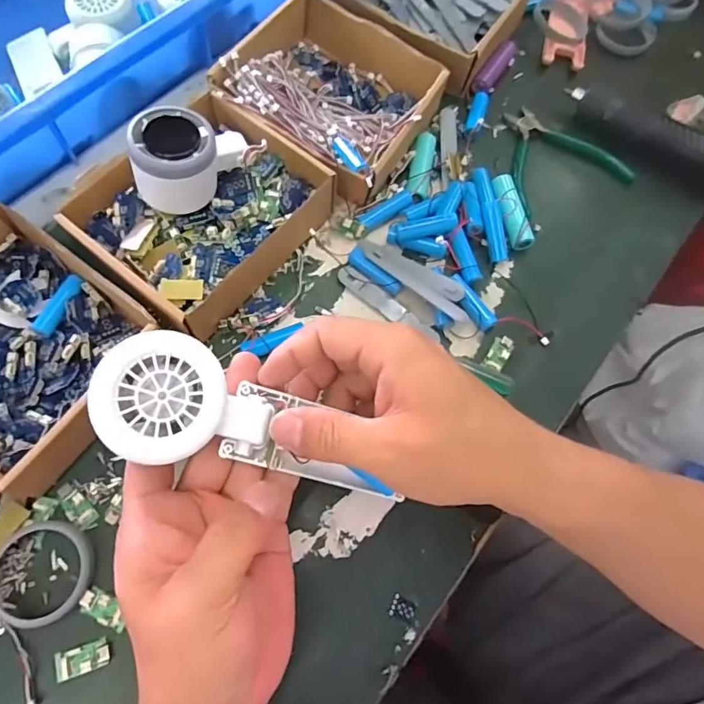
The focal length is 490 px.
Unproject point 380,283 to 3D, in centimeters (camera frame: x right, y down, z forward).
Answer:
(2.2, -5.6, 39.1)

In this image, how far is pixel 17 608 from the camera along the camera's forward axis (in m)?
0.31

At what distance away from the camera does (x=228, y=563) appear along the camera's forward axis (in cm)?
21.8

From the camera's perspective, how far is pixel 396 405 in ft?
0.79

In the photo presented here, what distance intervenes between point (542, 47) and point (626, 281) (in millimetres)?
268

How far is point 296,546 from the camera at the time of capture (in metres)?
0.33

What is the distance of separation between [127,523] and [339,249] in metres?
0.26

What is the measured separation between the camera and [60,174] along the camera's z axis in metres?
0.40

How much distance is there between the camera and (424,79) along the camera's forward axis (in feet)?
1.43

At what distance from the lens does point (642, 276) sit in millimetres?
412

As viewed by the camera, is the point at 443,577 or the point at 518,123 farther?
the point at 518,123

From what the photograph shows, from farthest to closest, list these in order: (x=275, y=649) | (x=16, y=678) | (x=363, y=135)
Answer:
1. (x=363, y=135)
2. (x=16, y=678)
3. (x=275, y=649)

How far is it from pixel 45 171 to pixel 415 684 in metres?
0.54

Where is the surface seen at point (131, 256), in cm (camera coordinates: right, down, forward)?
(-16.5, -7.2, 35.6)

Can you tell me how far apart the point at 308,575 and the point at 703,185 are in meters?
0.46

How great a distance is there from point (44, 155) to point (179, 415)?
0.31m

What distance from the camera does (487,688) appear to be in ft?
1.47

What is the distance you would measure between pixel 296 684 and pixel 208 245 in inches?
11.46

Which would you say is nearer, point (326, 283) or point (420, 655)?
point (326, 283)

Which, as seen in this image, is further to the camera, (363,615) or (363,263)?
(363,263)

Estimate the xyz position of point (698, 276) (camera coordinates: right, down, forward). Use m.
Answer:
(0.678, -0.153, 1.004)

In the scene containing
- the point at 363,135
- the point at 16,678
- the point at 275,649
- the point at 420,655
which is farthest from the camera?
the point at 420,655

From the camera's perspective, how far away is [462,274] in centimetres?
39.4
